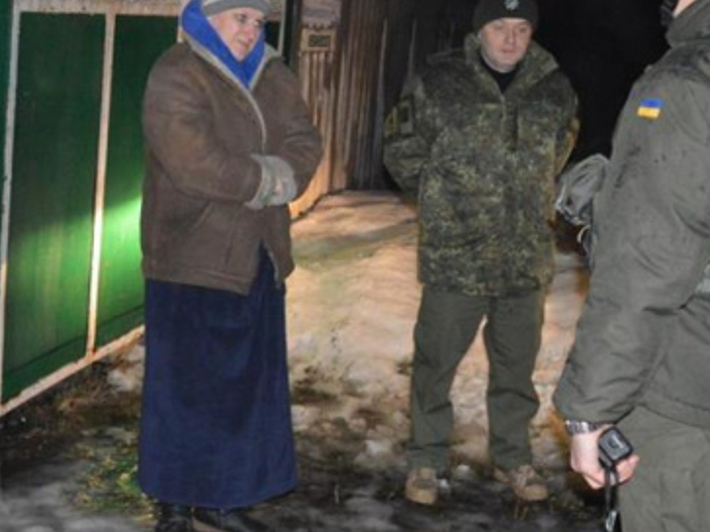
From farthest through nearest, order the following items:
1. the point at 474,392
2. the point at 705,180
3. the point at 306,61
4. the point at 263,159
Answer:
the point at 306,61 > the point at 474,392 > the point at 263,159 > the point at 705,180

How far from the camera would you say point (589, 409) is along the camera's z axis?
2671 mm

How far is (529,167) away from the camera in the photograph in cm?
469

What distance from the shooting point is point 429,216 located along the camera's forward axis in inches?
187

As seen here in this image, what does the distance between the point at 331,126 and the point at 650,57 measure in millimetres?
14280

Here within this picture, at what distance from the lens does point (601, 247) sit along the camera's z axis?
2685 mm

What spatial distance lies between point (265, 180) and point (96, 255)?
236cm

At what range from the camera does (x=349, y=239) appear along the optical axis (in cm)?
890

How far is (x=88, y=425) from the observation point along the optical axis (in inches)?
212

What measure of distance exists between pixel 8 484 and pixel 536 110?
2.69m

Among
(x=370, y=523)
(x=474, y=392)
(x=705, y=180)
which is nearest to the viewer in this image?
(x=705, y=180)

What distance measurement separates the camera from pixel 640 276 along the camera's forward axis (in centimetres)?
259

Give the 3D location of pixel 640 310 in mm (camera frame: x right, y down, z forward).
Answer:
(634, 98, 2603)

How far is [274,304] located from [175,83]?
0.93 meters

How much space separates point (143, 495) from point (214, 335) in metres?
0.97

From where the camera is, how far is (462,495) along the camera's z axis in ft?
16.2

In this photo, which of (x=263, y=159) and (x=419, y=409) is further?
(x=419, y=409)

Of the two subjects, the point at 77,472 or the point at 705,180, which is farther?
the point at 77,472

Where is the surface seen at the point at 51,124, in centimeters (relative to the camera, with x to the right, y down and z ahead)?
(-144, -67, 522)

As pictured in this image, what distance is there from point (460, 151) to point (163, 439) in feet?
5.48

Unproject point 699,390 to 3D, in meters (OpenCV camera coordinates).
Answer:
(0.80, 0.29, 2.74)

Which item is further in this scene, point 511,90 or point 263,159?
point 511,90

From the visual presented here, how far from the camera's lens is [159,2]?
6.28m
